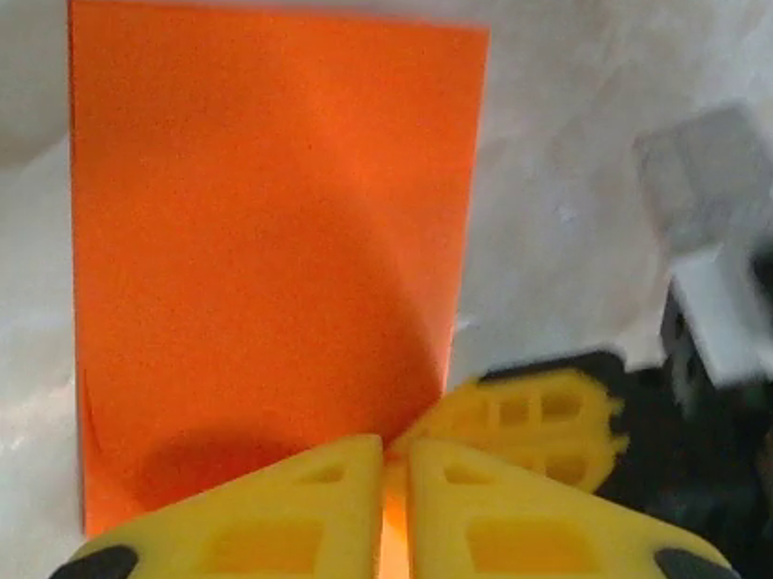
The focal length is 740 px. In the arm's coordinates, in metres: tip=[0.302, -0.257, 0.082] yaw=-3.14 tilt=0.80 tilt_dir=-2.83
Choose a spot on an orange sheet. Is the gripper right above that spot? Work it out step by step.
Orange sheet: at (274, 158)
Going straight down, the gripper lands at: (146, 322)
Gap right in the image: about 0.030 m
Gap up in the image: about 0.028 m
Image right, in the arm's axes = (cos(yaw), sin(yaw)) = (cos(-3.14), sin(-3.14)) = (-1.000, -0.002)
Image up, in the arm's axes = (-sin(yaw), cos(yaw)) = (0.002, -1.000)
Move = gap right * image right + gap up * image up = 0.030 * (-1.000, -0.002) + 0.028 * (0.002, -1.000) = (-0.030, -0.028) m
New position = tip + move = (0.302, -0.257) + (-0.030, -0.028) = (0.272, -0.285) m
Length of the move = sqrt((-0.030)^2 + (-0.028)^2) = 0.041 m
Lined up (within 0.02 m)? 0.041 >= 0.02, so no
